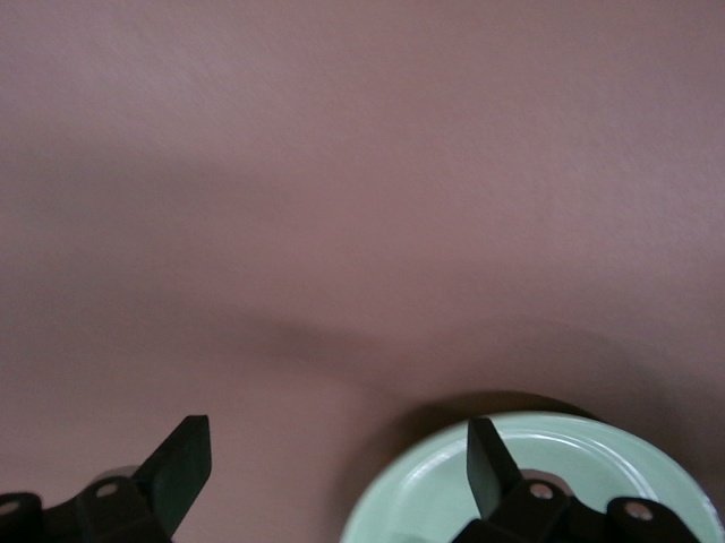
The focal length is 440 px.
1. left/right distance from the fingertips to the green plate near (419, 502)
Right by 40 mm.
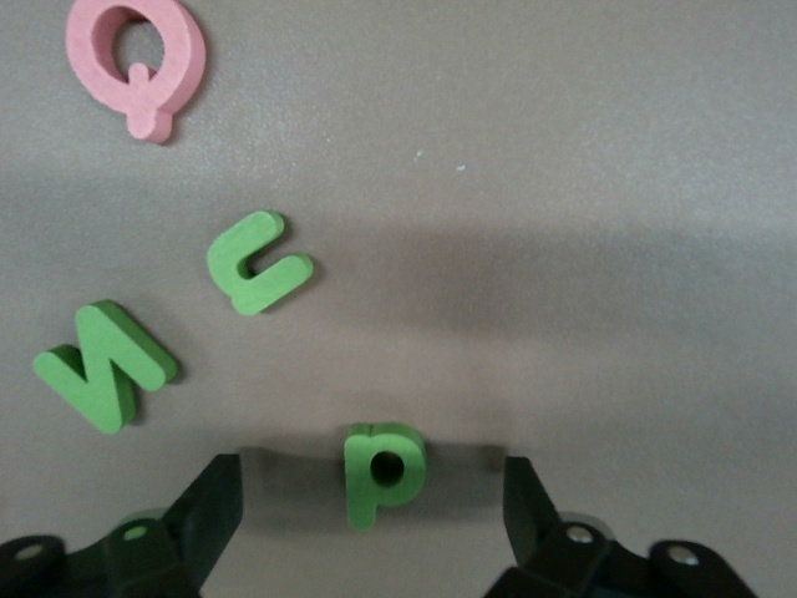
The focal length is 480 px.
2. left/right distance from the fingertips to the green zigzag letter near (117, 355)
Left by 73 mm.
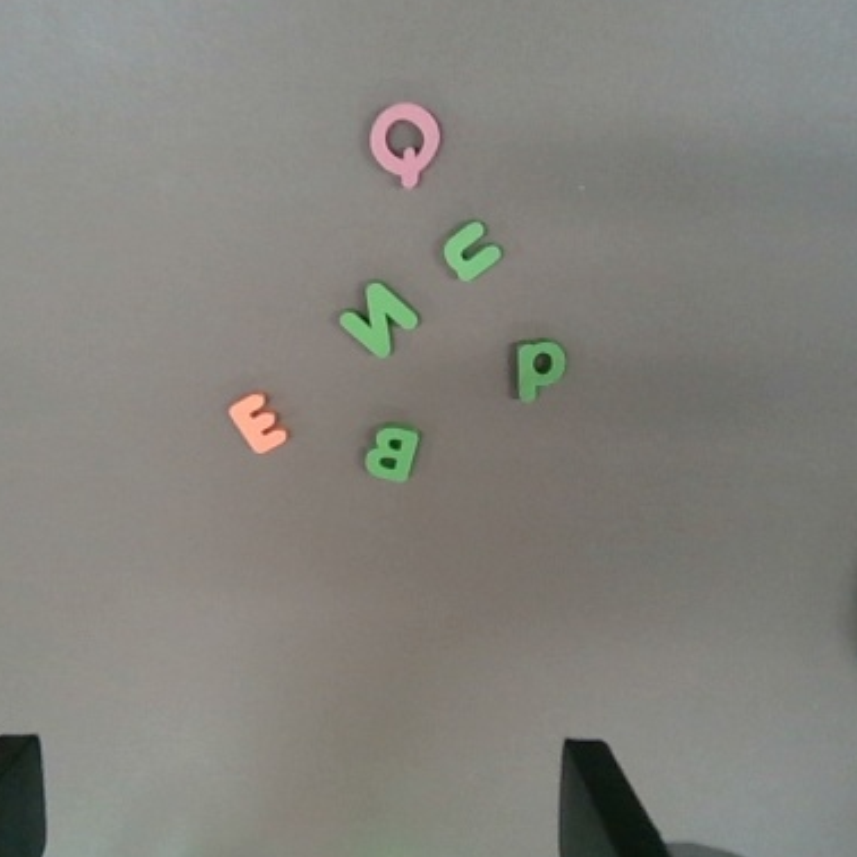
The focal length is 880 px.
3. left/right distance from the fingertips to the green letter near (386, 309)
Right by 25 mm.
